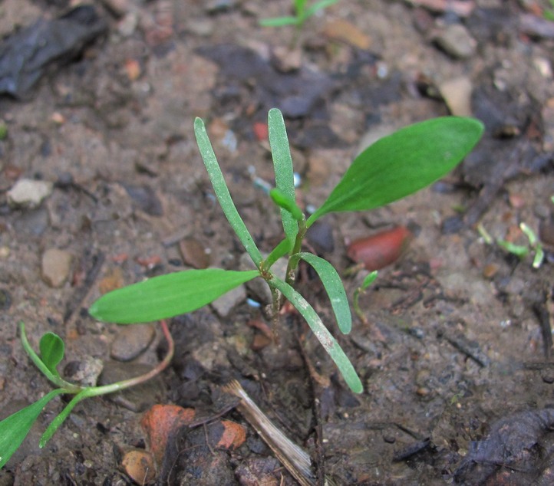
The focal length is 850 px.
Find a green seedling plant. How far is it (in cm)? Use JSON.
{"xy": [361, 292], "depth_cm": 16.5}
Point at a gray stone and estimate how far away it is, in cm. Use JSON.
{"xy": [28, 193], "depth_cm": 17.6}
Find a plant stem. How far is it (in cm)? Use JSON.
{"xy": [141, 377], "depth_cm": 15.5}
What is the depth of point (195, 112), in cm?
19.7
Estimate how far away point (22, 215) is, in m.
0.174
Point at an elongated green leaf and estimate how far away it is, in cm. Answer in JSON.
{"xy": [402, 164], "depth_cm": 12.9}
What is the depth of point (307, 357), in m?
0.159
